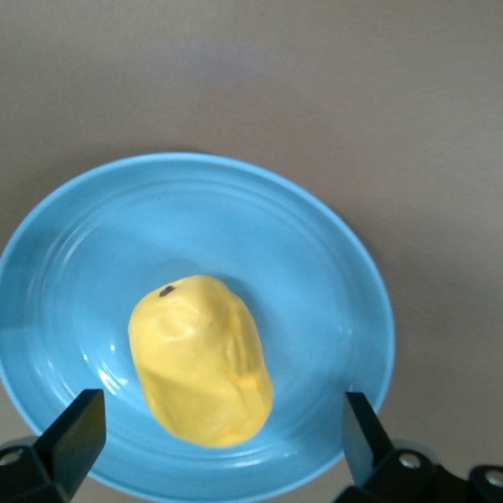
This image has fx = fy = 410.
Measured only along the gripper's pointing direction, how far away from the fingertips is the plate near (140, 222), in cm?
The plate near (140, 222) is 4.2 cm ahead.
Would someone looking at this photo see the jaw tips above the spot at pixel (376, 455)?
Yes.
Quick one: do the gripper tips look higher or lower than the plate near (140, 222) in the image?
In the image, the gripper tips appear lower than the plate near (140, 222).
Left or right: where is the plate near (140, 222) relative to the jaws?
Pretty sure it's left.
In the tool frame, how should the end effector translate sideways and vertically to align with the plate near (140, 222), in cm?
You'd move 4.4 cm left and 7.0 cm up.
